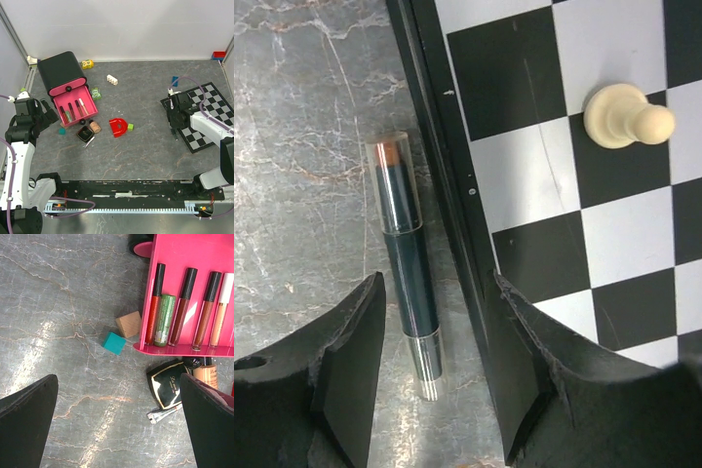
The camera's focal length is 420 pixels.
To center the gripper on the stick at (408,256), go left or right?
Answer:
Left
